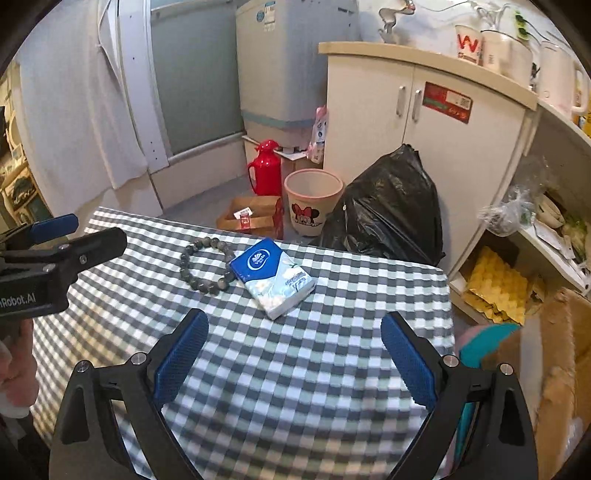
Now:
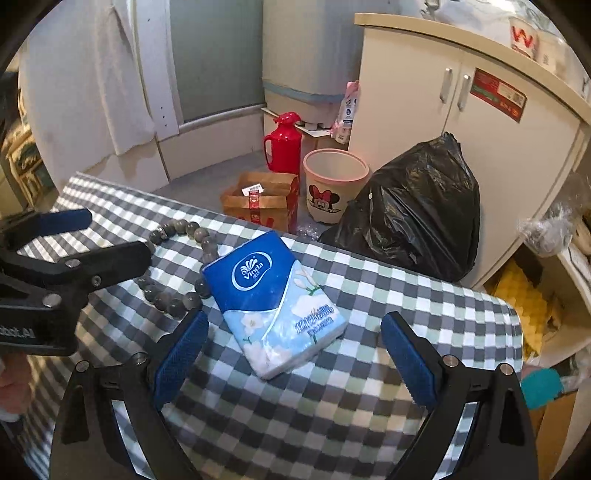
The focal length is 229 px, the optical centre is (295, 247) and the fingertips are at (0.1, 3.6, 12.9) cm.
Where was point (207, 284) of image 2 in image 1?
[232, 271]
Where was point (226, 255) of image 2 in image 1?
[240, 255]
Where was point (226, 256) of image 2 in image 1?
[240, 255]
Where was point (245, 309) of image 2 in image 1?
[257, 278]
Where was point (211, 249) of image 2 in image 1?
[230, 253]
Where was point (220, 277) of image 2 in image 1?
[239, 266]
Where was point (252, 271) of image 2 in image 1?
[259, 259]
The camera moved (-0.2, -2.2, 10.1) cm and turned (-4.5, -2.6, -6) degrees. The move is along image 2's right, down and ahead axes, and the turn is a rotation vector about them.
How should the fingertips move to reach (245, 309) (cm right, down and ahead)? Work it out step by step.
Match in image 1: (257, 278)
Lens distortion: small
With the camera's turn undone = (257, 278) rotated by (4.5, 2.6, 6) degrees = (266, 256)
Disparity in y = 256 - 309 = -53 px
Pixels from centre = 256 - 247 = 9 px
Depth = (focal length · move down - pixels from centre · move ahead) / disparity = (229 · (-2.2) - 9 · 10.1) / (-53) = (-503.8 - 90.9) / (-53) = -594.7 / (-53) = 11.2 cm
Right of the camera = (x - centre x) · depth / focal length = (245 - 295) · 11.2 / 229 = -2.4 cm
Down from the camera = (y - centre y) · depth / focal length = (309 - 247) · 11.2 / 229 = 3.0 cm
From the fingertips = (right, down, depth) - fingertips = (-2.4, 3.0, 11.2) - (0.1, 3.6, 12.9) = (-2.5, -0.6, -1.7) cm
Between the fingers? maybe
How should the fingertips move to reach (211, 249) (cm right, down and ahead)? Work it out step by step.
Match in image 1: (230, 253)
Lens distortion: small
With the camera's turn undone = (230, 253) rotated by (4.5, 2.6, 6) degrees = (242, 229)
Disparity in x = 242 - 211 = 31 px
Pixels from centre = 242 - 295 = -53 px
Depth = (focal length · move right - pixels from centre · move ahead) / disparity = (229 · (-0.2) - (-53) · 10.1) / 31 = (-45.8 - (-535.3)) / 31 = 489.5 / 31 = 15.8 cm
Right of the camera ≈ -6.0 cm
Down from the camera ≈ 0.1 cm
From the fingertips = (right, down, depth) - fingertips = (-6.0, 0.1, 15.8) - (0.1, 3.6, 12.9) = (-6.1, -3.5, 2.9) cm
Between the fingers? no
